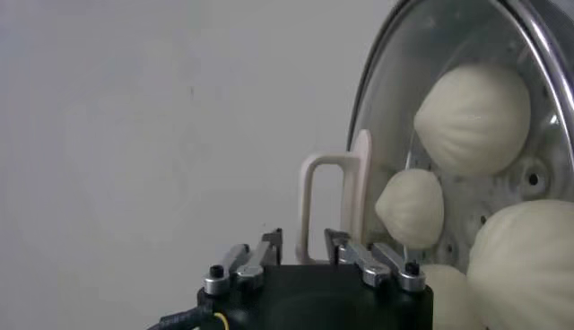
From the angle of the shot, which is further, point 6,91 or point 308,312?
point 6,91

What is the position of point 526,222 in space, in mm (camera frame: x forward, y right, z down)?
(134, 109, 25)

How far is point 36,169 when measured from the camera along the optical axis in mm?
500

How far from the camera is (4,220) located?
510 millimetres

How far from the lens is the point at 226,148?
0.506 m

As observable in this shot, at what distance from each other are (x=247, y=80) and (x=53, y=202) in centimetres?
39.8

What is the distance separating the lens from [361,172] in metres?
0.234

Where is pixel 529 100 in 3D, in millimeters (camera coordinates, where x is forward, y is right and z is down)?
(172, 142, -40)

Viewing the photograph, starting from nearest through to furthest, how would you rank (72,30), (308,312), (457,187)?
1. (308,312)
2. (457,187)
3. (72,30)

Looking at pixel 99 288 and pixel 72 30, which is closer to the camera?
pixel 72 30

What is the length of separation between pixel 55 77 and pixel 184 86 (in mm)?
215

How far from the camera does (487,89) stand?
0.576 ft

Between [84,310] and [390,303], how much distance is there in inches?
23.62

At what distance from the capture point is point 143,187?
0.503 m

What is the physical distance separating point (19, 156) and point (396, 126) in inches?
23.80

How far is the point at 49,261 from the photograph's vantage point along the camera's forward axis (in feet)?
1.696

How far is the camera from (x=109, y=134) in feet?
1.626

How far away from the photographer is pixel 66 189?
0.505 meters

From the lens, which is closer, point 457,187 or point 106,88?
point 457,187

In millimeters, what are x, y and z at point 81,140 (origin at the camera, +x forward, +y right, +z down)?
(497, -355, -47)

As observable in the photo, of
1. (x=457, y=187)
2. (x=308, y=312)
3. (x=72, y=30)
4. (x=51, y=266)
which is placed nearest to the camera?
(x=308, y=312)

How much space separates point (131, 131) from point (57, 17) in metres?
0.215

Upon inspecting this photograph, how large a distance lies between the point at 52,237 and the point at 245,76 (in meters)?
0.440
